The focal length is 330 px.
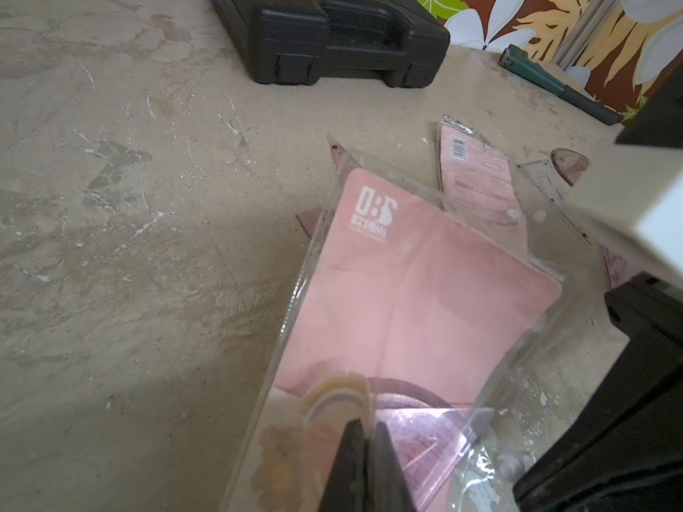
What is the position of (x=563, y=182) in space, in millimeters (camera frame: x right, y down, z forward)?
(272, -84, 384)

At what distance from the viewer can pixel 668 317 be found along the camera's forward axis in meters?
0.117

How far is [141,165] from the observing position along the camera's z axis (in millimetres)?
237

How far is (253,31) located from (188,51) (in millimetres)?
78

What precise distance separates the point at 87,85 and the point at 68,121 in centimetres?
4.3

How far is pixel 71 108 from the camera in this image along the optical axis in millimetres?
249

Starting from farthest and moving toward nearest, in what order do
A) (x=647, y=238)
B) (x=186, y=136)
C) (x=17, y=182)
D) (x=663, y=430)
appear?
(x=186, y=136), (x=17, y=182), (x=663, y=430), (x=647, y=238)

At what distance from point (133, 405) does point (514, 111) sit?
526 mm

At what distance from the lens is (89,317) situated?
177 millimetres

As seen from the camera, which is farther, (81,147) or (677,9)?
(677,9)

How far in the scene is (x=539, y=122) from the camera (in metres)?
0.464

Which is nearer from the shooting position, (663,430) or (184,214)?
(663,430)

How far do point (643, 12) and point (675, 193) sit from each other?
820mm

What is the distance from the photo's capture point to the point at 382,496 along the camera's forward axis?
67mm

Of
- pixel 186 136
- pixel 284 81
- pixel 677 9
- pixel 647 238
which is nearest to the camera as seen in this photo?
pixel 647 238

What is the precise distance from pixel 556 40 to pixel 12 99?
86.6cm

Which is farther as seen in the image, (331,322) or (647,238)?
(331,322)

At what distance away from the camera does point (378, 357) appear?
4.56 inches

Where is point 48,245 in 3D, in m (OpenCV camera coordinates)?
(-0.156, -0.005, 0.192)

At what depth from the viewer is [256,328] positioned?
0.193 metres

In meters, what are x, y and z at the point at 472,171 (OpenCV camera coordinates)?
(0.134, -0.080, 0.328)

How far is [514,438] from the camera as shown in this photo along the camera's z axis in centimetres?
19.3

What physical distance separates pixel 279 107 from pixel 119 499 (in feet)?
0.929
